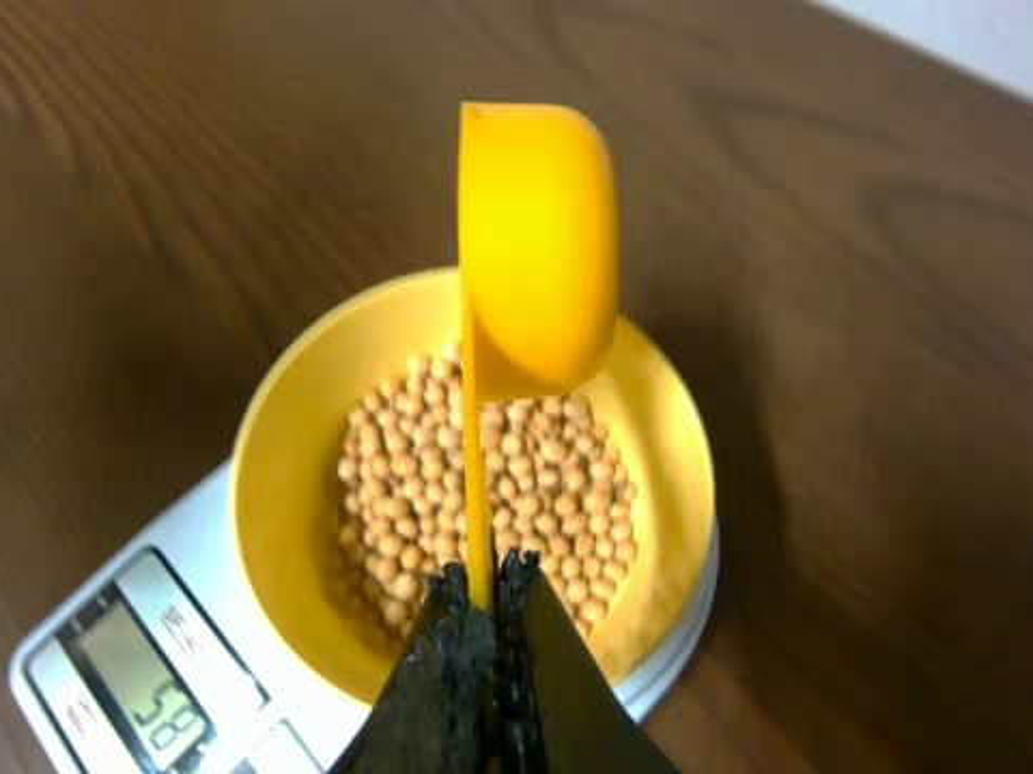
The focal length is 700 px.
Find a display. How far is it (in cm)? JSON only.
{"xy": [158, 708], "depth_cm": 21.0}
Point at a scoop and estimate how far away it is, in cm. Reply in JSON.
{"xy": [534, 179], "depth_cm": 12.6}
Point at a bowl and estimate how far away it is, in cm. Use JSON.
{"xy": [397, 321], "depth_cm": 20.7}
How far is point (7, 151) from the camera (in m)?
0.355
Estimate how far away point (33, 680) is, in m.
0.219
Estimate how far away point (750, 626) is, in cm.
23.0
